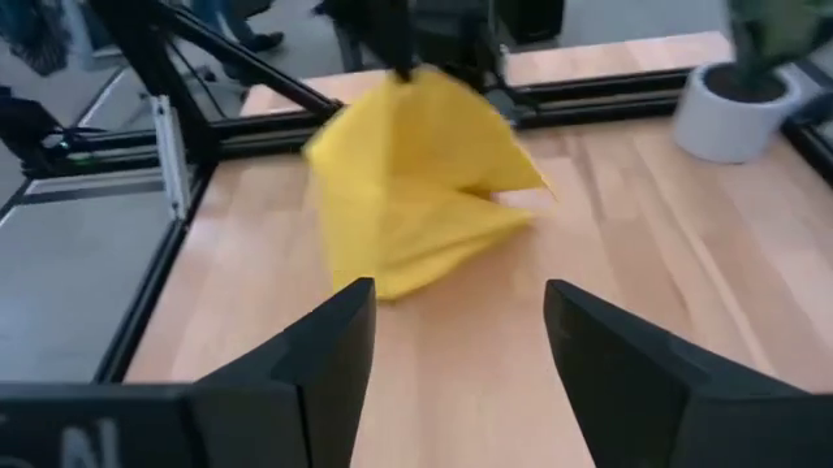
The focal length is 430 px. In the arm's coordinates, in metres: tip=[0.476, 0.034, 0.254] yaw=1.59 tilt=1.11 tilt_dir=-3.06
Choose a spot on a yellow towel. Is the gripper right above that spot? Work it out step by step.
Yellow towel: pixel (410, 215)
Where the gripper would land: below the image
Error right in the image ≈ -0.038 m
Error up in the image ≈ 0.218 m
Image right, in the arm's axes = (cos(yaw), sin(yaw)) = (cos(1.59), sin(1.59)) = (-0.019, 1.000)
Image up, in the arm's axes = (-sin(yaw), cos(yaw)) = (-1.000, -0.019)
Move = error right × image right + error up × image up = -0.038 × (-0.019, 1.000) + 0.218 × (-1.000, -0.019) = (-0.217, -0.042) m
Goal = tip + move = (0.476, 0.034) + (-0.217, -0.042) = (0.259, -0.008) m
Distance to move = √((-0.217)² + (-0.042)²) = 0.221 m
Lined up (within 0.02 m)? 0.221 ≥ 0.02, so no
